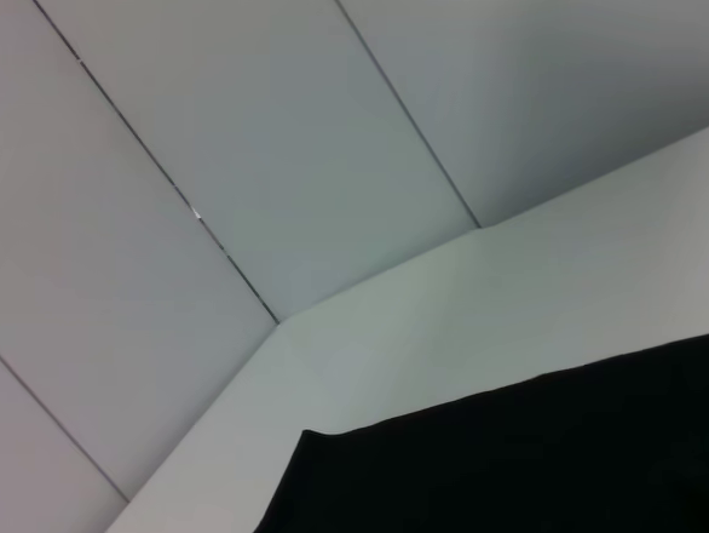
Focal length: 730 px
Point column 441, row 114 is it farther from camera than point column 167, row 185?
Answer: no
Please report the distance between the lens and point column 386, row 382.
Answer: Its depth is about 0.754 m.
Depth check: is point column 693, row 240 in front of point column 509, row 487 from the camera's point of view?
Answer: no
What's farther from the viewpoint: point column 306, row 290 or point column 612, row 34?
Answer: That's point column 306, row 290.
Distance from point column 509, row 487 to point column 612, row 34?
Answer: I get 0.551 m.
